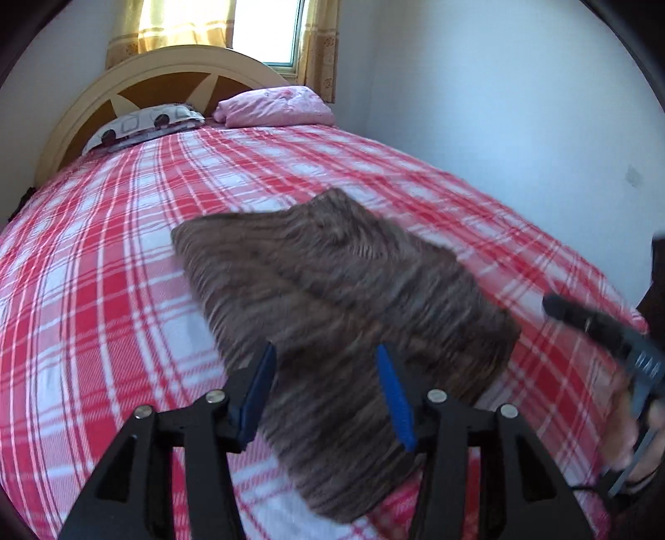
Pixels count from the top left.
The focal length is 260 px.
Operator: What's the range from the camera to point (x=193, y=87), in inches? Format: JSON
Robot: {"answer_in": 41.4}
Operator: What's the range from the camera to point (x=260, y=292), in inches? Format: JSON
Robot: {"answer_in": 7.1}
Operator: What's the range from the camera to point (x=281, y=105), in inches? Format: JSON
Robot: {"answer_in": 41.7}
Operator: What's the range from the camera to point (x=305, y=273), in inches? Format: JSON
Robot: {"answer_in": 8.3}
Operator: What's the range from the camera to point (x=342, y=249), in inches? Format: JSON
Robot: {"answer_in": 9.7}
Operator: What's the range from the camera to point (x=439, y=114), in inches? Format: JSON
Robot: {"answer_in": 51.1}
